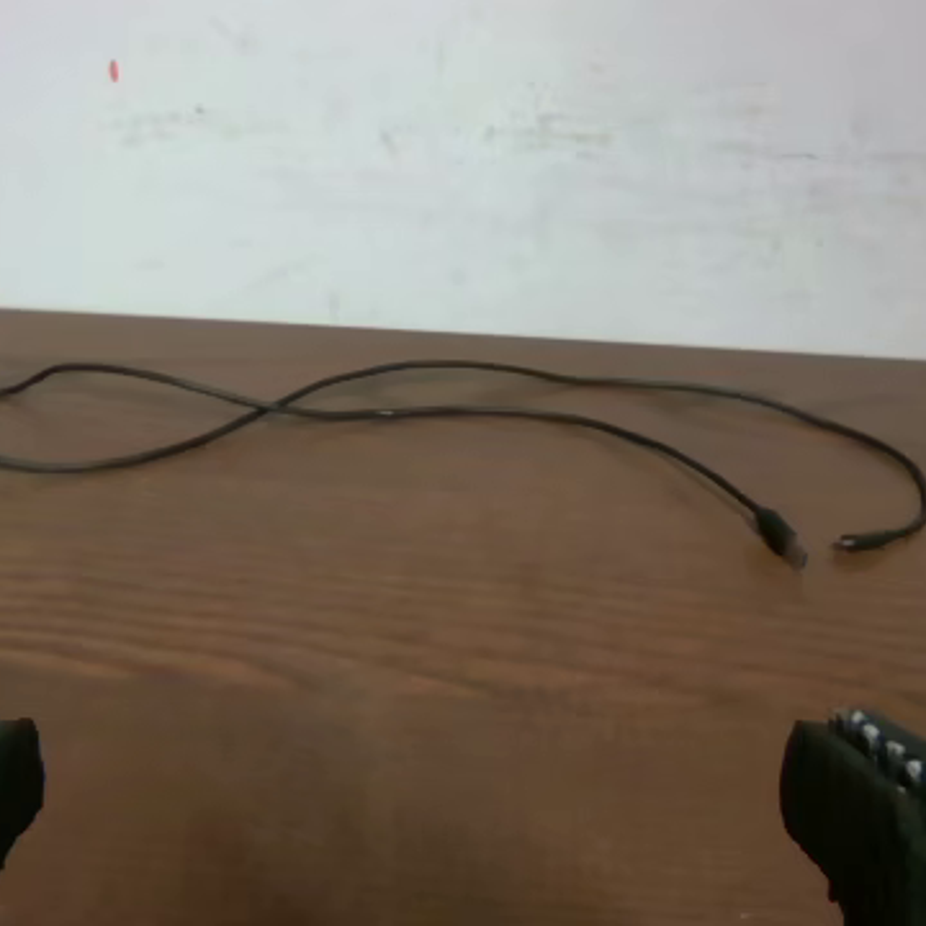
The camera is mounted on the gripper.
the small plug at (775, 528) sideways distance from gripper - Right 0.17 m
the small plug at (775, 528) approach depth from the fingertips - 0.28 m
